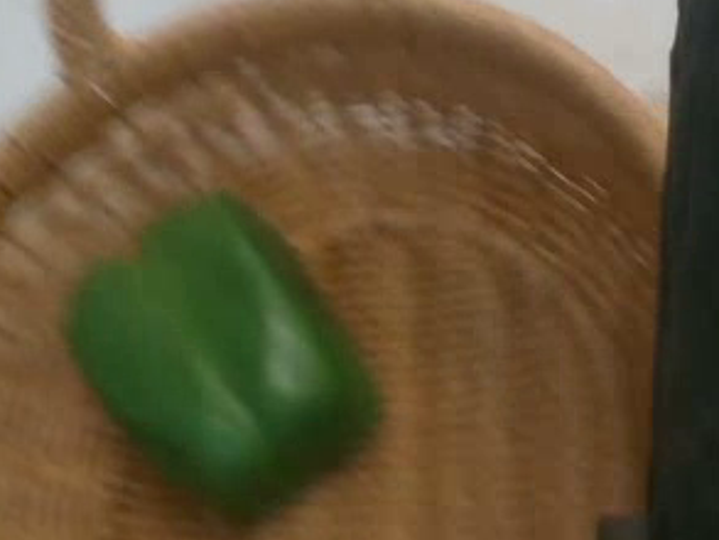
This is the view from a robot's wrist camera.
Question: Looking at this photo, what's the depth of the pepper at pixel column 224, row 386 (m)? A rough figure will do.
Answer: 0.40 m

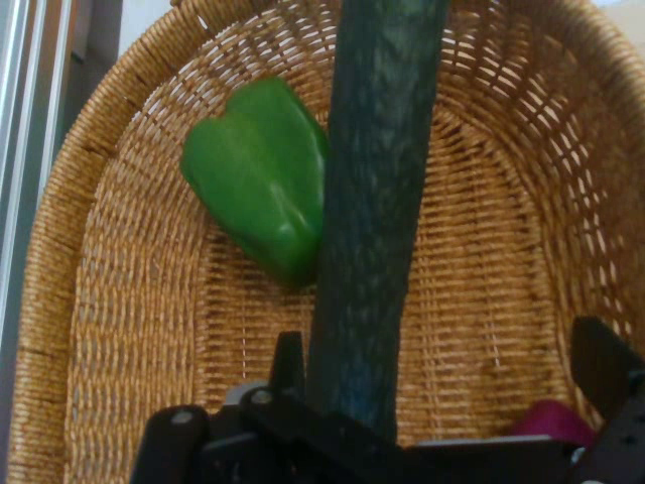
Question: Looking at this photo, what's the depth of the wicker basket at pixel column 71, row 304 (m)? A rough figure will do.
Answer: 0.29 m

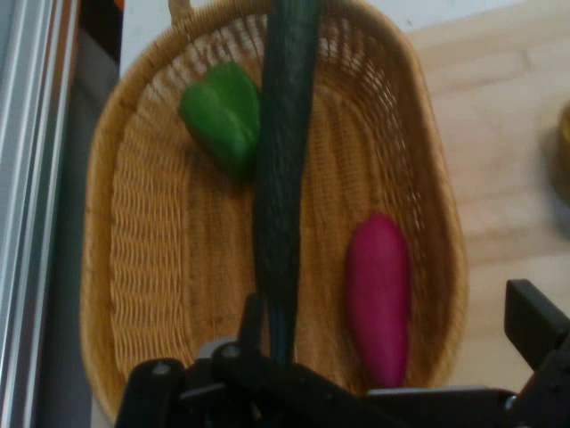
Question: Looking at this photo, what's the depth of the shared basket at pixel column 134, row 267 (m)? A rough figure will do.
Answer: 0.43 m

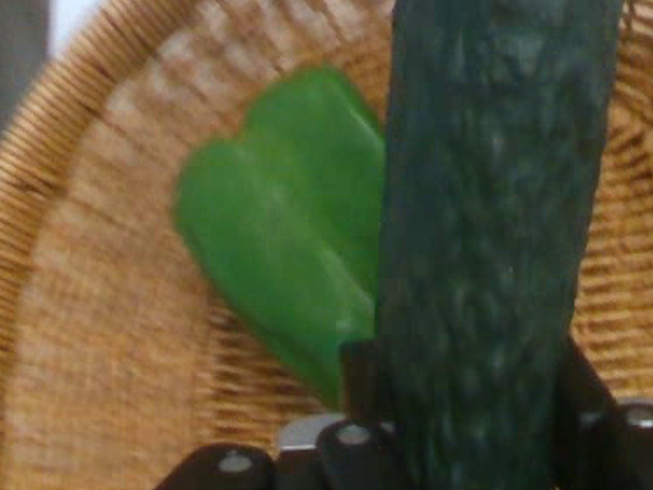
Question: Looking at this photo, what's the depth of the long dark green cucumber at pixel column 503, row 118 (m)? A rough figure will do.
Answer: 0.14 m

